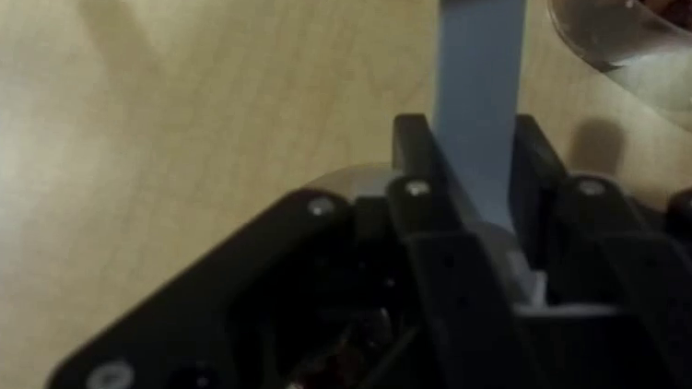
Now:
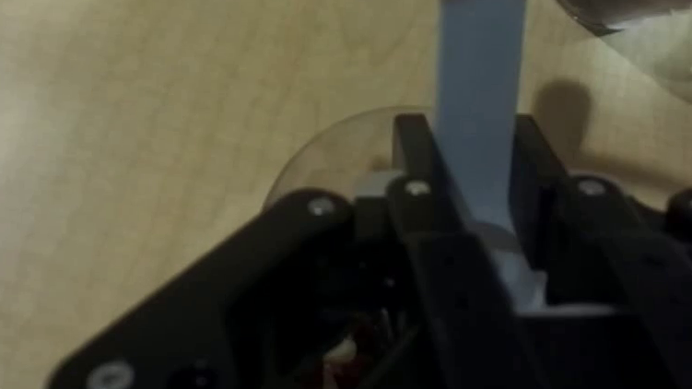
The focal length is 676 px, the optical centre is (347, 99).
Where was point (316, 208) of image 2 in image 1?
on the gripper
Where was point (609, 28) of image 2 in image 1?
[612, 64]
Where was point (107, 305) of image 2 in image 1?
hidden
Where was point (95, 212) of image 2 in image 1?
[160, 246]
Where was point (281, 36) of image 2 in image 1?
[315, 85]
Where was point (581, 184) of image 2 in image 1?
on the gripper
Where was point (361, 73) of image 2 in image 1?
[387, 115]
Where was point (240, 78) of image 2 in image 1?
[280, 124]
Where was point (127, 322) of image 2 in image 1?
on the gripper
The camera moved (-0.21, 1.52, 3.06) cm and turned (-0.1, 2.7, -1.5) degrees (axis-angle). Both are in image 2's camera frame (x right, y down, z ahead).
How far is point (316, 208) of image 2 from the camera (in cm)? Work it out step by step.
Same point in image 1: it moves with the camera, so can't triangulate
Depth by eye ≈ 11.9 cm
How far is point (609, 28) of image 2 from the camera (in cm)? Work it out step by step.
Same point in image 1: (612, 64)
Lens distortion: small
Without the rotation = (612, 64) rotated by (0.1, -2.7, 1.5) degrees = (577, 70)
Disparity in y = 70 - 28 = 42 px
Pixels from centre = 70 - 99 = -29 px
Depth = (focal length × move down - pixels from centre × move ahead) / disparity = (676 × 1.52 - (-29) × 3.06) / 42 = (1027.52 - (-88.74)) / 42 = 1116.26 / 42 = 26.6 cm
